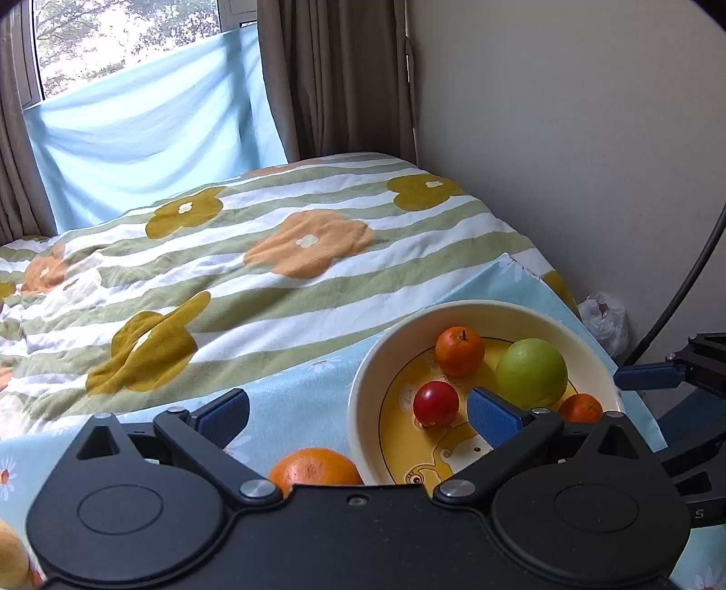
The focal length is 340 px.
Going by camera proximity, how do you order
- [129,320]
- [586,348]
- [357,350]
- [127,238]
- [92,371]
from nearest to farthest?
1. [586,348]
2. [357,350]
3. [92,371]
4. [129,320]
5. [127,238]

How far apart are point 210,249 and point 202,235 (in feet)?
0.278

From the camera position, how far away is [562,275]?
77.5cm

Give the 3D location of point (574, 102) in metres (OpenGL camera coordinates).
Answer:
(0.490, 0.477, -0.525)

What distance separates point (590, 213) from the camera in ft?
2.038

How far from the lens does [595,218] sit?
61.3 centimetres

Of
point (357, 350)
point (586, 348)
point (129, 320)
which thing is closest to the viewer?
point (586, 348)

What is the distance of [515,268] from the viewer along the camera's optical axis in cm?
32.4

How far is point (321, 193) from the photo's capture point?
91.9cm

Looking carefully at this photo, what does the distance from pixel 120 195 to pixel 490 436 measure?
1603mm

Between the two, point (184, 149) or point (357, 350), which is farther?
point (184, 149)

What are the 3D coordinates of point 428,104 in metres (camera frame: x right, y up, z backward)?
(0.269, 0.786, -1.064)

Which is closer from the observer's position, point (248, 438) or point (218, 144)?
point (248, 438)

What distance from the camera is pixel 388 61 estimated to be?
1033 millimetres

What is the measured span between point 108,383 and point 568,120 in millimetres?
1095

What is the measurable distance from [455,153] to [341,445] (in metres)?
1.109

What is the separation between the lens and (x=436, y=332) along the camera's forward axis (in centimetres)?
26.6

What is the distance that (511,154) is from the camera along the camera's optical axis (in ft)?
2.624

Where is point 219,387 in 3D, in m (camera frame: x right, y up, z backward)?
(-0.209, -0.112, -0.480)

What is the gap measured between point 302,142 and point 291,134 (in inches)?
2.56

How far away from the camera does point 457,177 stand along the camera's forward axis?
109.2 cm

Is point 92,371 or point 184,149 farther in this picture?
point 184,149

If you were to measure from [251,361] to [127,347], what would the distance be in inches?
11.17
